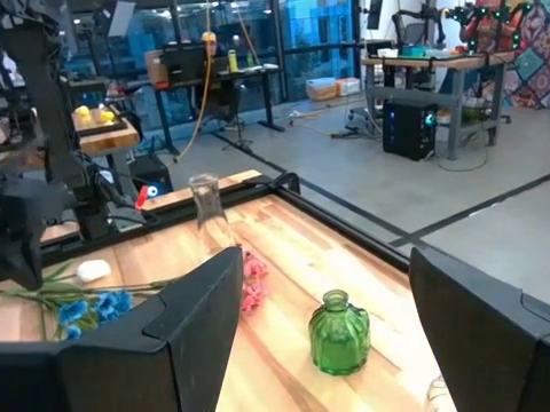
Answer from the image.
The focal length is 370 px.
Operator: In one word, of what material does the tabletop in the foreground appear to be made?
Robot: Wood
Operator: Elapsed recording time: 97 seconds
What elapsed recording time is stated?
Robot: 97 seconds
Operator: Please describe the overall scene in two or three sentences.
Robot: A light wooden table with a black frame along its edge holds a clear glass vessel, a green glass vase, and blue and pink flowers, with two dark gripper fingers in the foreground. A black robotic arm is visible on the left. Behind the table is a workspace with a grey floor, desks, electronic equipment and large windows.
Operator: If I'm looking through this camera, how far away is the green vase at column 339, row 335?
Robot: The green vase at column 339, row 335 lies at roughly 36.9 centimetres from the camera.
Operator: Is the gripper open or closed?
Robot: The gripper is open.
